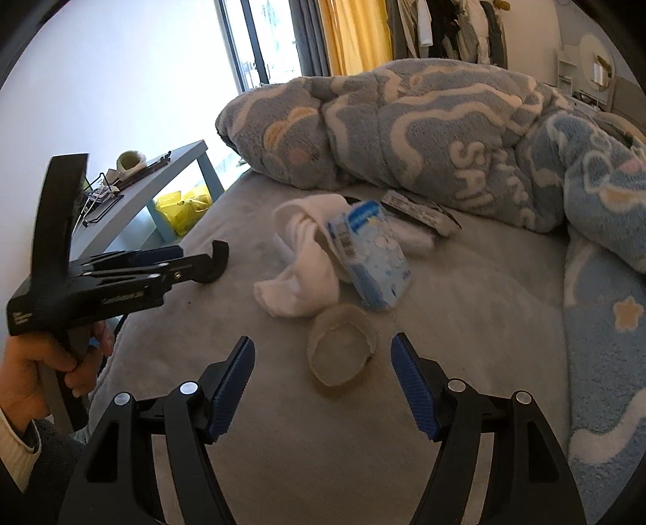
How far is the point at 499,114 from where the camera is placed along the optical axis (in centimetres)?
20.4

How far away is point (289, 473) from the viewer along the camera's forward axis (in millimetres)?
103

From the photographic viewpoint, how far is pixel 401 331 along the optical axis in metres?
0.162

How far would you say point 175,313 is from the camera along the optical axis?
0.193 metres

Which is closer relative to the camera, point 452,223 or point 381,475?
point 381,475

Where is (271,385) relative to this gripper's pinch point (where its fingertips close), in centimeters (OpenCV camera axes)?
(-3.3, 3.5, 1.5)

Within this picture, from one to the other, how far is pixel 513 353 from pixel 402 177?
0.701ft

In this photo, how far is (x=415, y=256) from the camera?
8.57 inches

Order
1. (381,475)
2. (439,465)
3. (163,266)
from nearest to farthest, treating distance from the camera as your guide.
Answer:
(439,465) → (381,475) → (163,266)

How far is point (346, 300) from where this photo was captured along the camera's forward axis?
188 millimetres

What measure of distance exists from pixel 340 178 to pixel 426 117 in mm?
141

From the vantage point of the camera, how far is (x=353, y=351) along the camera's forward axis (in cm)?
15.7

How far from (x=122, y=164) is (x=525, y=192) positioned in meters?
1.056

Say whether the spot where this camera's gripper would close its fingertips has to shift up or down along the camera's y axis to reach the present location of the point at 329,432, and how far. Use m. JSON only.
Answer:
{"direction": "down", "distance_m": 0.054}

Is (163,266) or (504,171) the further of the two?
(504,171)

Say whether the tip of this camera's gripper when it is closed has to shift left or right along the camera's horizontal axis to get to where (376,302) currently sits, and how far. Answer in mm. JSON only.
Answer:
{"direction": "right", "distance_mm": 36}

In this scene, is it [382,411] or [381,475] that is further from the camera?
[382,411]

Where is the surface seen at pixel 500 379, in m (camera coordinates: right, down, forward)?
(0.119, 0.070, 0.122)

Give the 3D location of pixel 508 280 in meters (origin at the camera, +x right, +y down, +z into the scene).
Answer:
(0.172, 0.007, 0.182)

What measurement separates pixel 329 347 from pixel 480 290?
0.135 meters

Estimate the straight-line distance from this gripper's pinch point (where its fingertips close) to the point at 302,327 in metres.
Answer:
0.047

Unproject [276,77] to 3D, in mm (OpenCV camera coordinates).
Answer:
(-417, -1776, 1717)

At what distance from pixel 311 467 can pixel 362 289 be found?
0.119 m

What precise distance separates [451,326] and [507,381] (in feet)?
0.196

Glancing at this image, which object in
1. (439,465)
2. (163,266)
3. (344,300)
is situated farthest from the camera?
(344,300)

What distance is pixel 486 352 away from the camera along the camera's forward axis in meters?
0.138

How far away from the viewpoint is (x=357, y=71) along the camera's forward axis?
1310 millimetres
